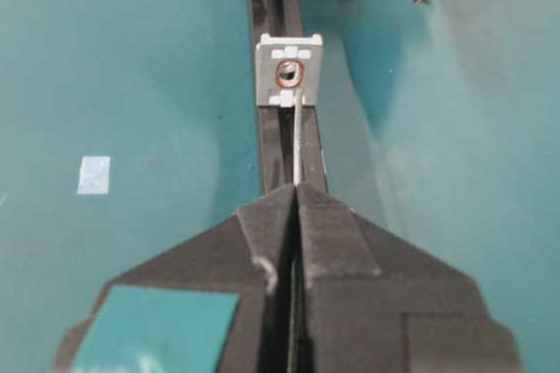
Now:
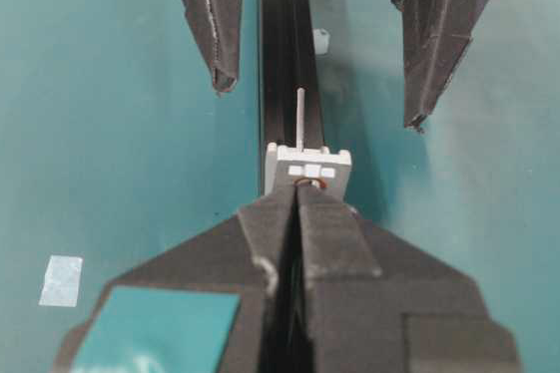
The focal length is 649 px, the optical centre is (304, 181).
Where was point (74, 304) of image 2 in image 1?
[106, 192]
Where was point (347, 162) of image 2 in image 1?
[319, 42]
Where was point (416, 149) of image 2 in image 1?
[392, 56]
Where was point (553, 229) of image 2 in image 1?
[514, 115]
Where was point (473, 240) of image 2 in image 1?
[443, 127]
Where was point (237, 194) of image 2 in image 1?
[236, 101]
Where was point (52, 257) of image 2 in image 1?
[84, 158]
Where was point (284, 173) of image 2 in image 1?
[268, 56]
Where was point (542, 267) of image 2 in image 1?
[504, 145]
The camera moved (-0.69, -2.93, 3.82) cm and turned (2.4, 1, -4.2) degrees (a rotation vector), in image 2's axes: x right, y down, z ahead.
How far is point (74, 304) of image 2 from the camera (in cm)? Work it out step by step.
Match in image 1: (106, 192)
Lens distortion: small
Corrected for the turn = (106, 192) rotated by (-2.4, -1, 4.2) degrees = (92, 204)
Disparity in y = 204 - 304 = -100 px
Pixels from centre = 204 - 181 = 23 px
Depth = (focal length * move down - pixels from centre * move ahead) / disparity = (649 * (-2.93) - 23 * 3.82) / (-100) = (-1901.57 - 87.86) / (-100) = -1989.43 / (-100) = 19.9 cm
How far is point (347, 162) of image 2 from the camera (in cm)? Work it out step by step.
Match in image 1: (319, 42)
Lens distortion: small
Corrected for the turn = (319, 42) rotated by (-2.4, -1, 4.2) degrees = (317, 71)
Disparity in y = 71 - 162 = -91 px
Pixels from centre = 71 - 181 = -110 px
Depth = (focal length * move down - pixels from centre * move ahead) / disparity = (649 * (-2.93) - (-110) * 3.82) / (-91) = (-1901.57 - (-420.2)) / (-91) = -1481.37 / (-91) = 16.3 cm
